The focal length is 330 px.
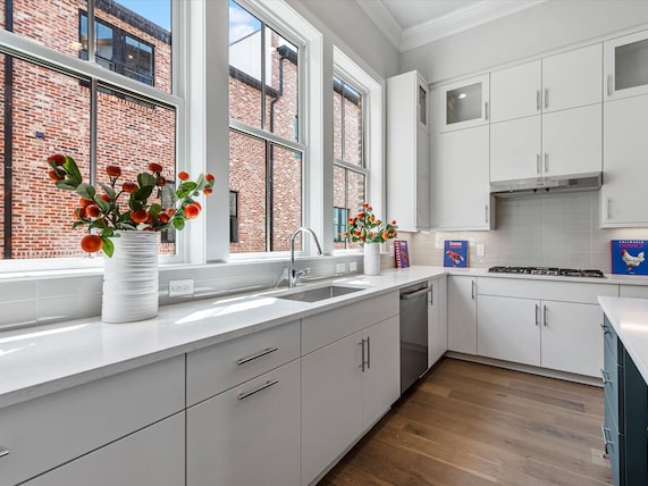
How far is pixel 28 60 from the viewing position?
1.35 meters

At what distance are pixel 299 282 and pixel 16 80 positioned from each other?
5.43 feet

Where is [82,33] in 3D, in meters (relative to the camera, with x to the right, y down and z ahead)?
(-1.06, -0.92, 1.50)

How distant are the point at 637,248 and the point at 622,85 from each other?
135 cm

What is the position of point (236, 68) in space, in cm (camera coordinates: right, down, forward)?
(-56, -112, 216)

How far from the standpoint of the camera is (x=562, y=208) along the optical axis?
3098mm

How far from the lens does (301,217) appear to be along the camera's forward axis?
8.83ft

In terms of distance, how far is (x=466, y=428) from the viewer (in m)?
2.06

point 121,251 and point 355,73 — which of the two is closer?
point 121,251

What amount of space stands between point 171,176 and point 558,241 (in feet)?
11.0

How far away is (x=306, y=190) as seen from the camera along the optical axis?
2.70 meters

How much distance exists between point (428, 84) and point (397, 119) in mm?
590

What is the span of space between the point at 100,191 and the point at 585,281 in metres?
3.26

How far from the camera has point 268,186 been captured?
2384mm

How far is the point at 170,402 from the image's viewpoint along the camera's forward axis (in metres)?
0.97

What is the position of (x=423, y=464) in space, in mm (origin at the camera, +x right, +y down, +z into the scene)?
(528, 1168, 1739)

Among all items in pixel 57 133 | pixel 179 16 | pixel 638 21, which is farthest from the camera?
pixel 638 21

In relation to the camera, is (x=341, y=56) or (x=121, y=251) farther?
(x=341, y=56)

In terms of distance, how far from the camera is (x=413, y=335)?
2.50 meters

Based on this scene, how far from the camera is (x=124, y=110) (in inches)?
63.9

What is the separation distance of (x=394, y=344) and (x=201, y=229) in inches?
56.3

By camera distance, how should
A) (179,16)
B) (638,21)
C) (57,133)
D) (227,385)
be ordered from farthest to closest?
(638,21) → (179,16) → (57,133) → (227,385)

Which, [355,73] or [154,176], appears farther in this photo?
[355,73]
